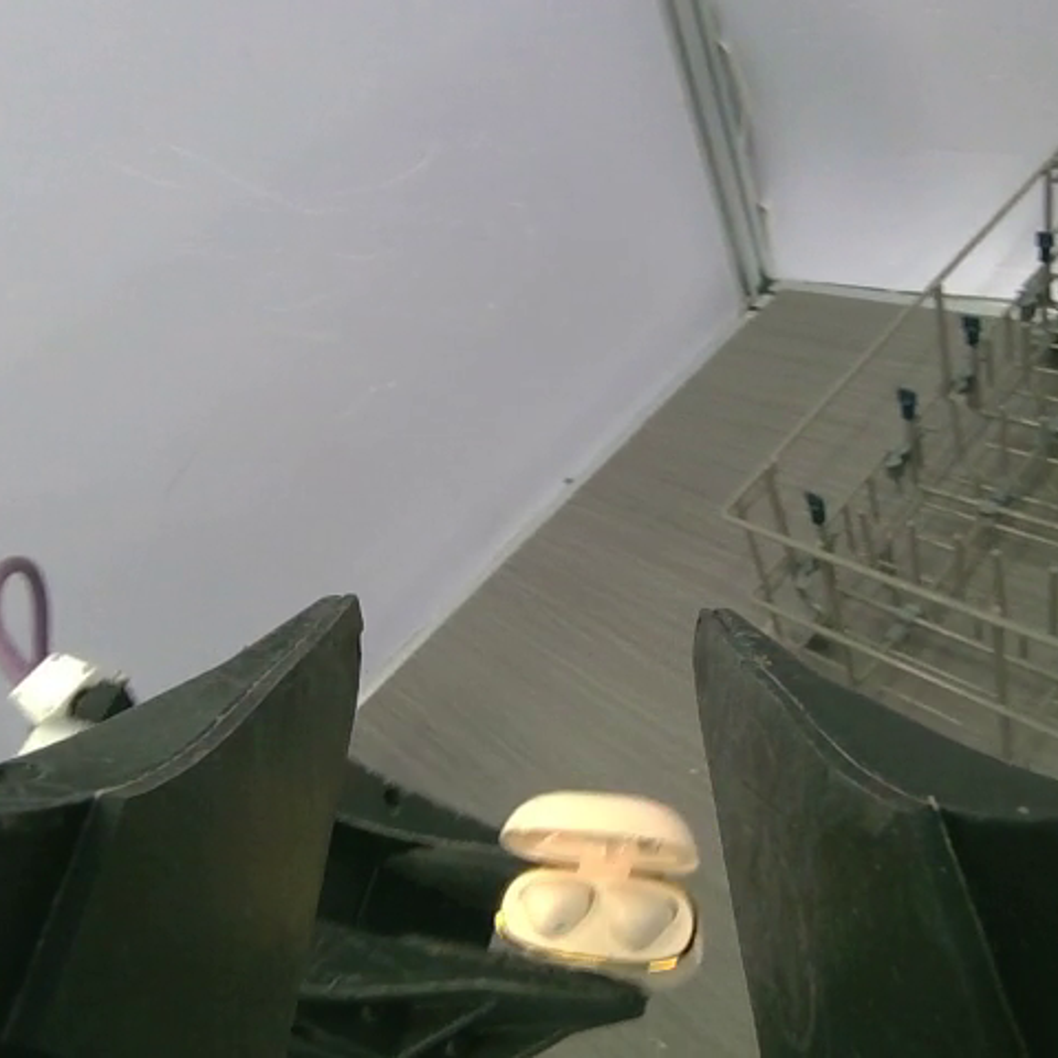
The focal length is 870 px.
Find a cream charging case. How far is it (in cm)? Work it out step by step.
Pixel: (607, 909)
Edges: (596, 970), (606, 794)
Size in pixels = sqrt((606 - 596)**2 + (970 - 794)**2) = 176 px
Real size ~ 4.3 cm
Depth = focal length * real size / size in pixels = 870 * 4.3 / 176 = 21.3 cm
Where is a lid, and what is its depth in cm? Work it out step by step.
Pixel: (571, 827)
Edges: (507, 821), (693, 839)
Size in pixels = sqrt((693 - 507)**2 + (839 - 821)**2) = 187 px
Real size ~ 4.9 cm
Depth = focal length * real size / size in pixels = 870 * 4.9 / 187 = 22.8 cm
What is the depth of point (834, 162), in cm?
80.5
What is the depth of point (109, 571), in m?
0.617
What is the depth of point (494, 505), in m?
0.830
